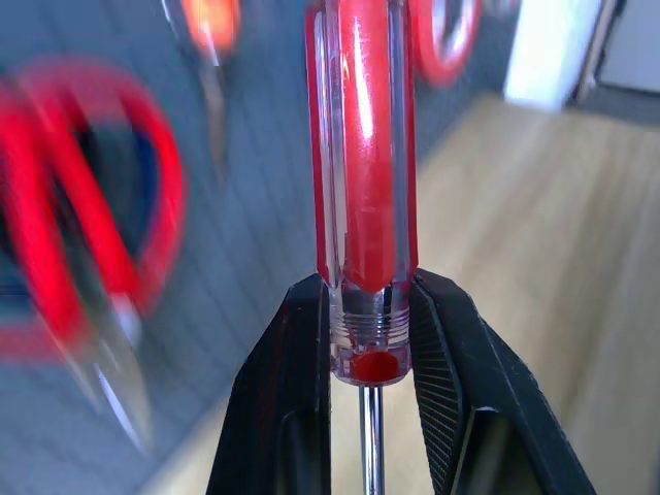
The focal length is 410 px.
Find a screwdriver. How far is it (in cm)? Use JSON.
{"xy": [358, 40], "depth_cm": 8.5}
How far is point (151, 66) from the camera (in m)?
0.217
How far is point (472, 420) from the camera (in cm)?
5.9
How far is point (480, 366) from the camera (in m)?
0.064
